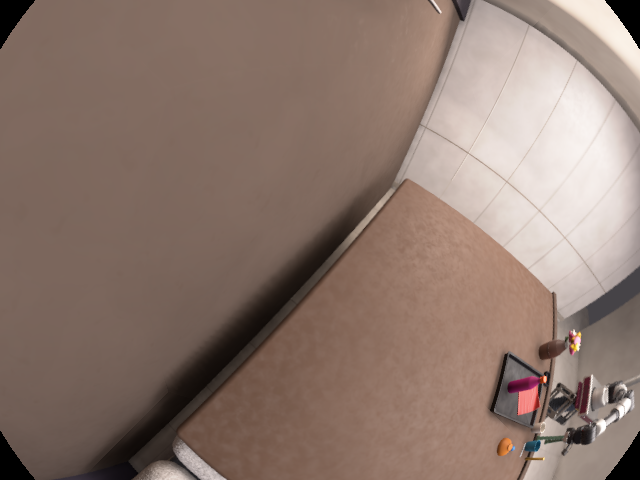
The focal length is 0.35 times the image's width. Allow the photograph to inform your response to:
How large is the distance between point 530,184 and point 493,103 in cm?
86.0

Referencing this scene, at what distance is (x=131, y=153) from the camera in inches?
9.20

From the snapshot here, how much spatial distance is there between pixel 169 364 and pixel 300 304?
590 millimetres

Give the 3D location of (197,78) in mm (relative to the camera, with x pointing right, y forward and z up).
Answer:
(-190, 248, 251)

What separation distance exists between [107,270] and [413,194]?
4.958 ft

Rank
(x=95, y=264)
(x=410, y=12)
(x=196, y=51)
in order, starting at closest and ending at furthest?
(x=196, y=51) < (x=95, y=264) < (x=410, y=12)

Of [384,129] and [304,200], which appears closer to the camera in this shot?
[304,200]

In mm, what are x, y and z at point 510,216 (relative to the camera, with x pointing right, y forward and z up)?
(2044, 1790, 252)

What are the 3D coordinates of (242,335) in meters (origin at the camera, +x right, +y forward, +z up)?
(-0.454, 1.181, -0.560)

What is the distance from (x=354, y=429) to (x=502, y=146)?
2384 mm

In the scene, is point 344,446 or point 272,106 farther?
point 344,446

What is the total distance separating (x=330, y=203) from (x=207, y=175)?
30.66 inches

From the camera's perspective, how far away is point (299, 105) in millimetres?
489

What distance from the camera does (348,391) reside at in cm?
65.7

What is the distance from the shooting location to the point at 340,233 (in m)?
1.729

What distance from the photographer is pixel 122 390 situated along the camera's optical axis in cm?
42.3

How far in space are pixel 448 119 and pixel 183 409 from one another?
322.1 centimetres

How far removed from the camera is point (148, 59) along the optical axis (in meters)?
0.164

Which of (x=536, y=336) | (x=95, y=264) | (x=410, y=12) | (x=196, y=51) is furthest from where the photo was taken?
(x=536, y=336)

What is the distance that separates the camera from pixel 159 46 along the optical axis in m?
0.162

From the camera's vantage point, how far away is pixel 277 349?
0.716 metres

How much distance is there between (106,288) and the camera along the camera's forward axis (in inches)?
11.50

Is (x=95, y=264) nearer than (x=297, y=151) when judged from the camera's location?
Yes
